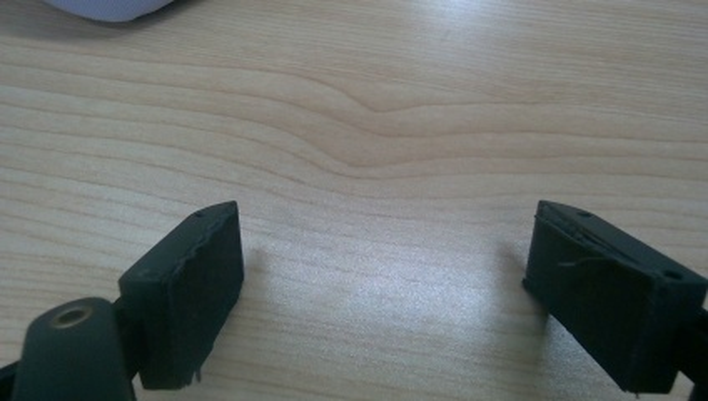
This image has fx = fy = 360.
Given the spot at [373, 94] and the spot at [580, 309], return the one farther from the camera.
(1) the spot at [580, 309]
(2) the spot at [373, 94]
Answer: (2) the spot at [373, 94]
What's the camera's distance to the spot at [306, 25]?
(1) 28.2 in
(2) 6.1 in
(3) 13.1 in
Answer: (2) 6.1 in
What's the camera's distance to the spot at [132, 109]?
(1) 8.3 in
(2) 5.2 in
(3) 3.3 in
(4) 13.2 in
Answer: (2) 5.2 in
